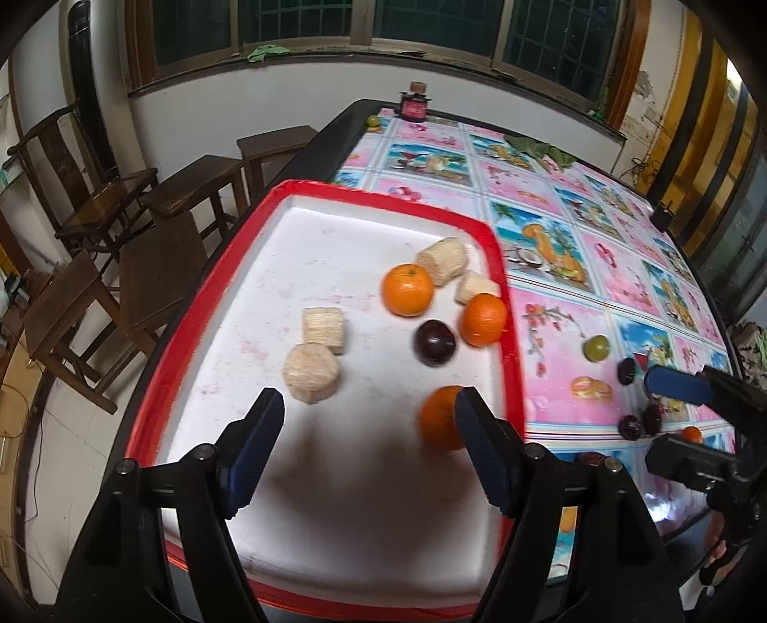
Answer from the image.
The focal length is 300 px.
[request] How much is the width of the dark plum (inches)?
[reply] approx. 1.1 in
[request] Looking at this photo, what's the depth of the dark jar (inches)?
[reply] approx. 19.3 in
[request] Need to know the nearer one: the dark plum or the small green fruit.
[reply] the dark plum
[request] What's the camera's distance to the pink patterned cloth (inches)?
[reply] approx. 12.6 in
[request] What's the camera depth reading for the red-rimmed white tray (inches)?
[reply] approx. 7.5 in
